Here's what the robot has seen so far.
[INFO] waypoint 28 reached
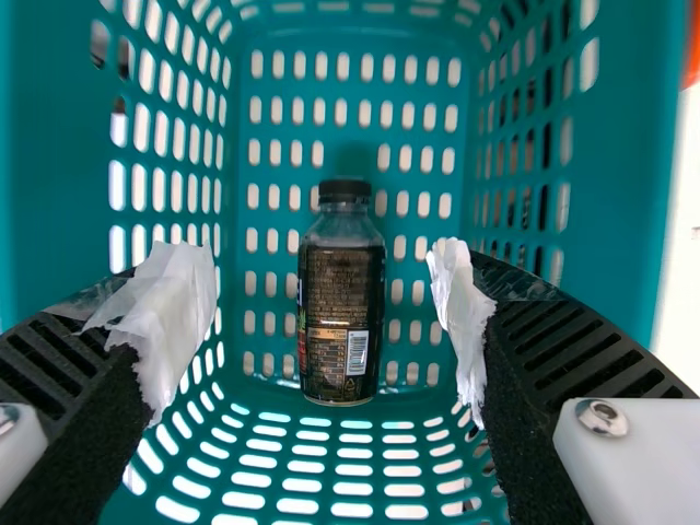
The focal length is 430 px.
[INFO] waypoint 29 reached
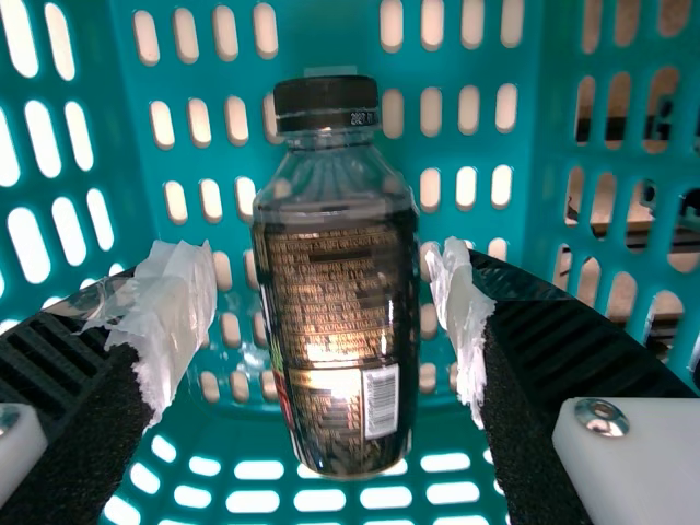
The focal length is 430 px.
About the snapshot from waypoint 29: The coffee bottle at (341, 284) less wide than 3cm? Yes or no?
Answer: no
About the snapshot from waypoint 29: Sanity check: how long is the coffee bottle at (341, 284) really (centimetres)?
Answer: 16.0cm
